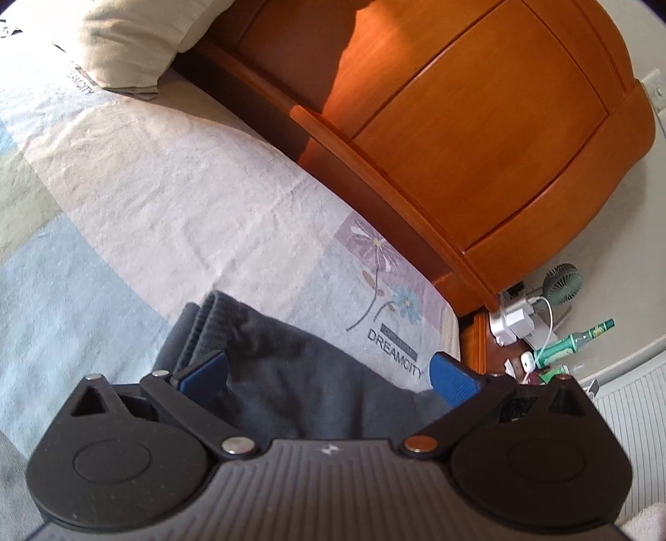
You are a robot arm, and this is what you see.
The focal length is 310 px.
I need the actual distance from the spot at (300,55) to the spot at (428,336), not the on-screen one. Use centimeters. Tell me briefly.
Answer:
Approximately 47.1 centimetres.
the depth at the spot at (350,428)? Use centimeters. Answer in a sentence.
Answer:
The spot at (350,428) sits about 26.5 centimetres away.
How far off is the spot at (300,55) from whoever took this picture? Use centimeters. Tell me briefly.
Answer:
Estimated at 37.7 centimetres.
